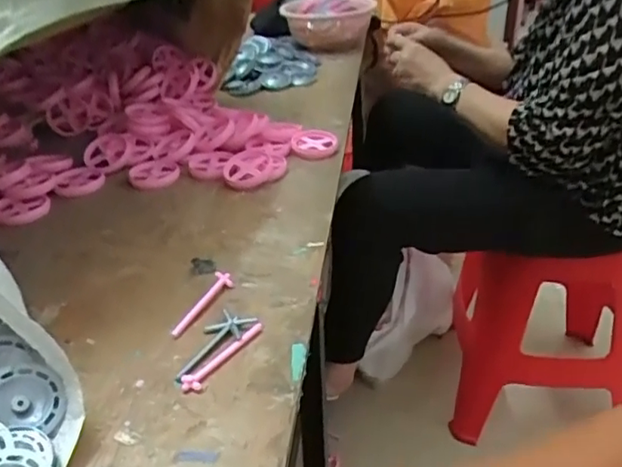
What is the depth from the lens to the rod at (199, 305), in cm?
50.7
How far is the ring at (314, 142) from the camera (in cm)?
80.1
